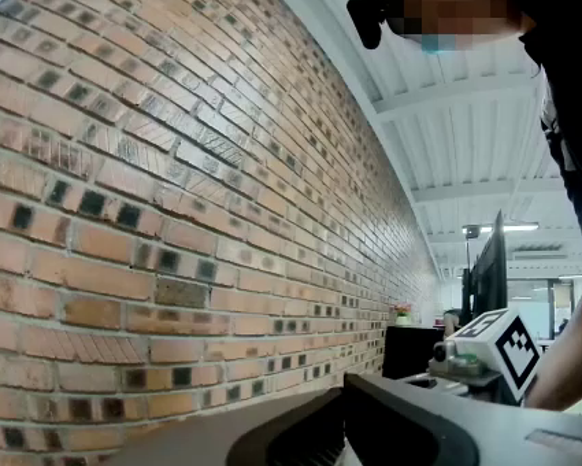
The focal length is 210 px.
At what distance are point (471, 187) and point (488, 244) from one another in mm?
2141

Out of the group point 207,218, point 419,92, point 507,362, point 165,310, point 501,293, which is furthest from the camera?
point 419,92

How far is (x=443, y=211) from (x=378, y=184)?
2593mm

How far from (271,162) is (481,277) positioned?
1495 mm

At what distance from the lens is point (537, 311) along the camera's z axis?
217.7 cm

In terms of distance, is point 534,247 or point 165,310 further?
point 534,247

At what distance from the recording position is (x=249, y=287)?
1.847ft

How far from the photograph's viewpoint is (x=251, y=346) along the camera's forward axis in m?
0.526

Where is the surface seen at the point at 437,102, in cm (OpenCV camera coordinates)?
(115.8, -120.7, 140.5)

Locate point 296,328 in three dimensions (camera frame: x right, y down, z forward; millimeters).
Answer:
(9, 322, 660)

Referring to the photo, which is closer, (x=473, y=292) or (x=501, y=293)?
(x=501, y=293)

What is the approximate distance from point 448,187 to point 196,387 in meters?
3.576

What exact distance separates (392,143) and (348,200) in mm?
1734

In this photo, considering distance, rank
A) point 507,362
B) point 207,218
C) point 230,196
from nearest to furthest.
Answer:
1. point 507,362
2. point 207,218
3. point 230,196

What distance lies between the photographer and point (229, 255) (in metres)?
0.537

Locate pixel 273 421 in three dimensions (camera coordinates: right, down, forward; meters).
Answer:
(-0.011, 0.072, 0.062)

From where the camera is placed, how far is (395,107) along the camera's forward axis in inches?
64.07

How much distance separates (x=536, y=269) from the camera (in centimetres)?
251.5

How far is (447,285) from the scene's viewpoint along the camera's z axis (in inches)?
132.07

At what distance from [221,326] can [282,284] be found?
0.779 feet

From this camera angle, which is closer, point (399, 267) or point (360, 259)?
point (360, 259)

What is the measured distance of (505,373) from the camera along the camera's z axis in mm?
84

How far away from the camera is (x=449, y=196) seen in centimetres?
255.5
